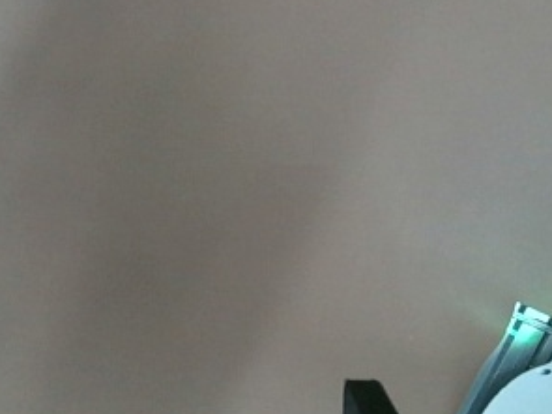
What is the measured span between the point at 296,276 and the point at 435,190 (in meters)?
0.132

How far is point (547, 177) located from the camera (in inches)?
25.37

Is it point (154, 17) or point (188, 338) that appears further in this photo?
point (188, 338)

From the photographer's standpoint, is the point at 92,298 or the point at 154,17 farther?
the point at 92,298

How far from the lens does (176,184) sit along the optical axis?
49.5 cm

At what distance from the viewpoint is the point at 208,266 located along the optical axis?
1.728 feet

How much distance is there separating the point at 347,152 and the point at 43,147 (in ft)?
0.733

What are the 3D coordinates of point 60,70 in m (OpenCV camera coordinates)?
(-0.134, -0.085, 0.435)

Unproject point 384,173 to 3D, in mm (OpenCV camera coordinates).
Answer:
(81, -27, 569)

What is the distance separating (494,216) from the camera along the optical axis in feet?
2.075

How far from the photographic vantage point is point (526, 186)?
2.092 ft

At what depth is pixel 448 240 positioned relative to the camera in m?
0.618

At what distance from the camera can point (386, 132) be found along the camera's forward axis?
55.8 cm

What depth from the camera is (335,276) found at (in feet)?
1.900

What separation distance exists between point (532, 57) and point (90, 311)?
395 mm

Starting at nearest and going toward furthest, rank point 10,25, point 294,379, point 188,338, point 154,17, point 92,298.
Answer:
point 10,25 → point 154,17 → point 92,298 → point 188,338 → point 294,379

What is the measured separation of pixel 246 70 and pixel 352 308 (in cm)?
21.6

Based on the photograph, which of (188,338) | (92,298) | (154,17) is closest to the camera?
(154,17)

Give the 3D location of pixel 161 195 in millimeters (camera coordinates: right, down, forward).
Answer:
(-78, -8, 493)

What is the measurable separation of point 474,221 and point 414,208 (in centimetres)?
6.3

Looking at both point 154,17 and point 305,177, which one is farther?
point 305,177

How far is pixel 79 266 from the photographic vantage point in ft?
1.583

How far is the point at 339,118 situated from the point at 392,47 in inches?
2.56
